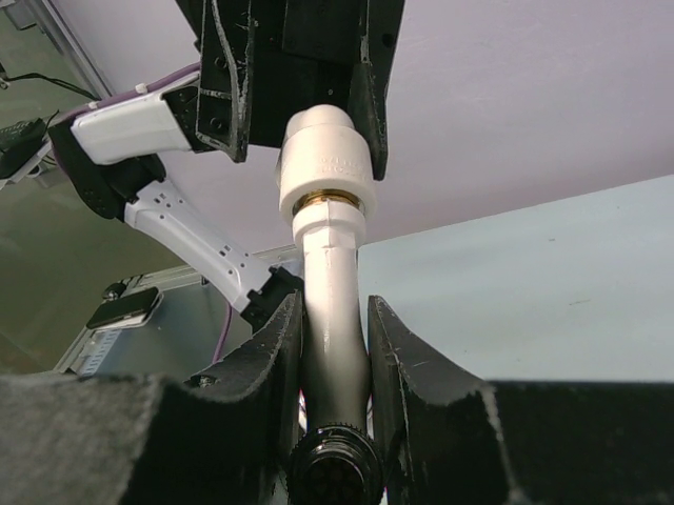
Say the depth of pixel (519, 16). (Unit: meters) 0.602
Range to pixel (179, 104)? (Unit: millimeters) 354
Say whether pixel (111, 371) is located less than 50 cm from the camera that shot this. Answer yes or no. no
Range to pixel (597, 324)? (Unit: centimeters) 50.5
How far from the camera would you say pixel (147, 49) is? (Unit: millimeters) 655
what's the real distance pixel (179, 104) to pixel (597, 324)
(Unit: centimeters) 52.8
